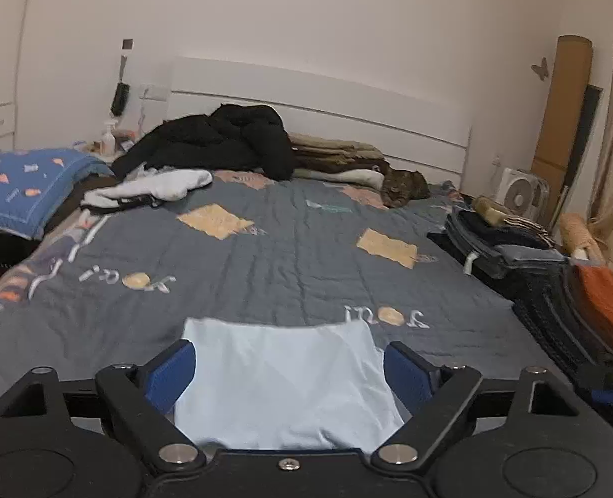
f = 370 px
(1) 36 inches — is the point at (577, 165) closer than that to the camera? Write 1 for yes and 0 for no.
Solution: 0
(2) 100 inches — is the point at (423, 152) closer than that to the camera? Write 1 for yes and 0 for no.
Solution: 1
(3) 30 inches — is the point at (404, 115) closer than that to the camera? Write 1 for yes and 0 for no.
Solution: 0
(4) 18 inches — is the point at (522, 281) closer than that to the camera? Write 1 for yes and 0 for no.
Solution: 0
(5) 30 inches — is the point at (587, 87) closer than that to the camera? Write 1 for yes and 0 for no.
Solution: 0
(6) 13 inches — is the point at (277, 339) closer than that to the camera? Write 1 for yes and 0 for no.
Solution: 0
